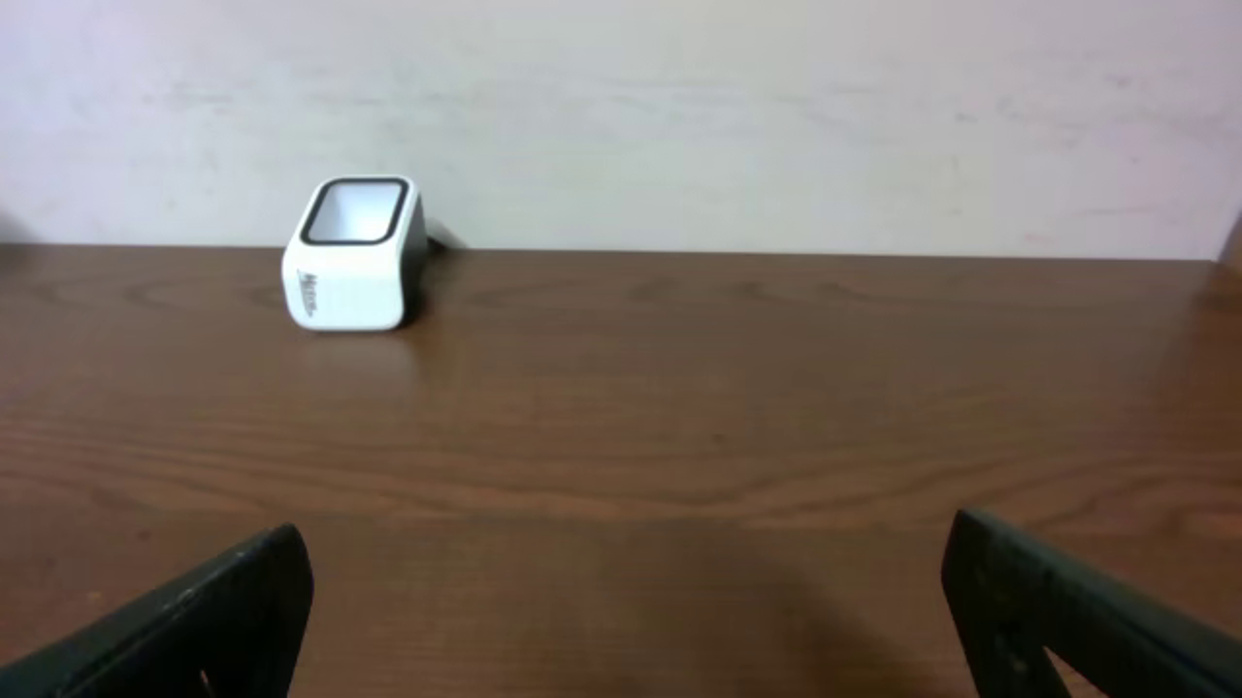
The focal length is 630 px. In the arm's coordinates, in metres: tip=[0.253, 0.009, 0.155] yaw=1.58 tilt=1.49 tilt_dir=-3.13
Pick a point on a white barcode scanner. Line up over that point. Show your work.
White barcode scanner: at (354, 254)
Where the gripper would land: below the image
Gap right in the image: about -0.194 m
Gap up in the image: about 0.362 m
Image right, in the arm's axes = (cos(yaw), sin(yaw)) = (cos(1.58), sin(1.58)) = (-0.009, 1.000)
Image up, in the arm's axes = (-sin(yaw), cos(yaw)) = (-1.000, -0.009)
Move = gap right * image right + gap up * image up = -0.194 * (-0.009, 1.000) + 0.362 * (-1.000, -0.009) = (-0.360, -0.197) m
New position = tip + move = (0.253, 0.009) + (-0.360, -0.197) = (-0.107, -0.188) m
Distance to move = sqrt((-0.360)^2 + (-0.197)^2) = 0.410 m
Lined up already (within 0.02 m)? 0.410 >= 0.02, so no
